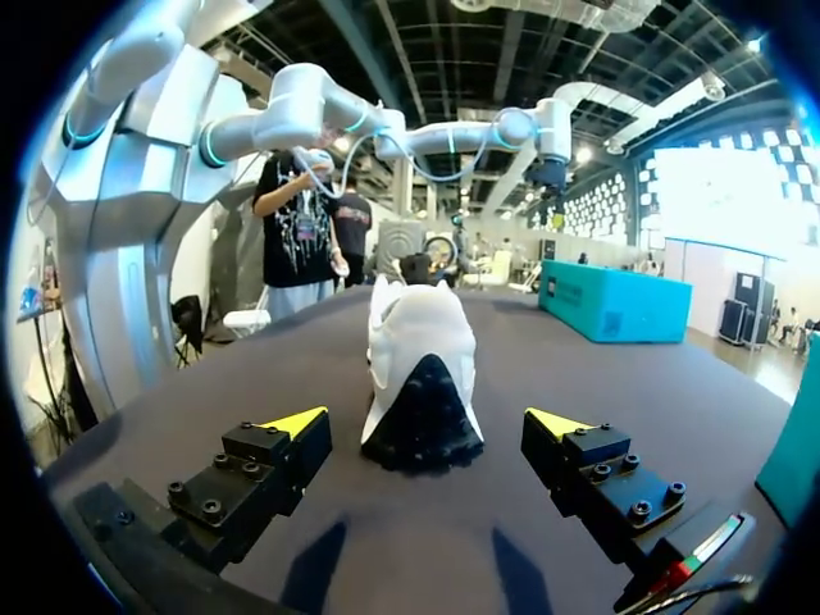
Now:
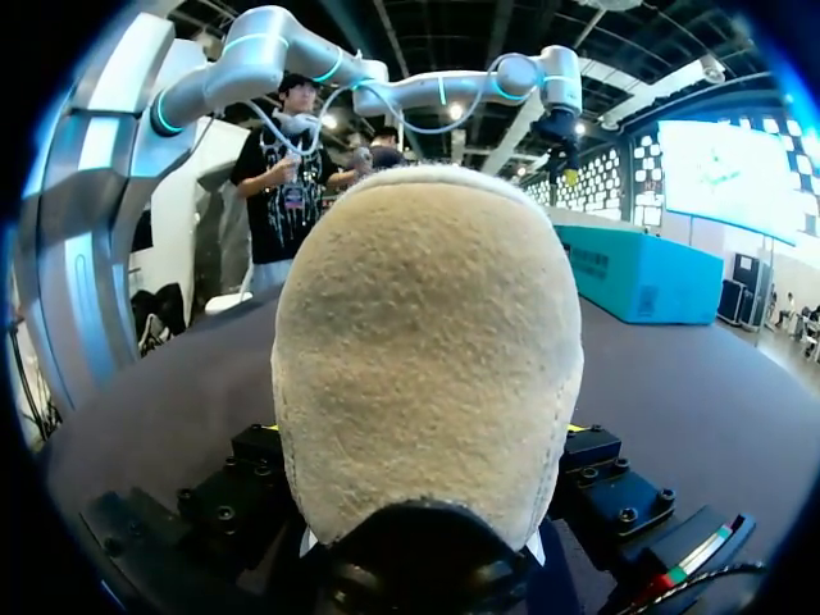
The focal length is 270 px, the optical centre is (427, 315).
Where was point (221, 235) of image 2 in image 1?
[238, 253]
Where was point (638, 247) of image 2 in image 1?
[603, 281]
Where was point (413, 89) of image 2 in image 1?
[426, 138]
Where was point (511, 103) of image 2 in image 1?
[511, 150]
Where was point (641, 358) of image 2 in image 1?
[594, 366]
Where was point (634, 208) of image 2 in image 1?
[640, 232]
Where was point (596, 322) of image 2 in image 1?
[568, 342]
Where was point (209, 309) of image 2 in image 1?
[228, 322]
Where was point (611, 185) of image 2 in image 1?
[617, 209]
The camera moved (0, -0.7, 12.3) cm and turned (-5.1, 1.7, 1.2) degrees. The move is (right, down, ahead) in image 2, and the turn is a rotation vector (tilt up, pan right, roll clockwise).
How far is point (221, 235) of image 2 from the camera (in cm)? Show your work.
Same point in image 1: (238, 253)
Lens distortion: too large to triangulate
Estimated depth ≈ 199.5 cm
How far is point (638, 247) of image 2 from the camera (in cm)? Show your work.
Same point in image 1: (603, 281)
Lens distortion: too large to triangulate
Estimated depth ≈ 29.7 cm
